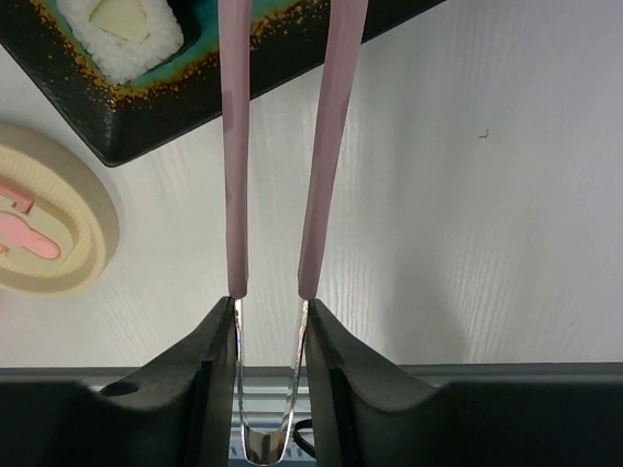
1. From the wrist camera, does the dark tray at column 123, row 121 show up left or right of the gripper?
left
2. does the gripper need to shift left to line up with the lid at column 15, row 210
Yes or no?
yes
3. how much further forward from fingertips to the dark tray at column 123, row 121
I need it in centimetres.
9.6 centimetres
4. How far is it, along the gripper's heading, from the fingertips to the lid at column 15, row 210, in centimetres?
9.3 centimetres
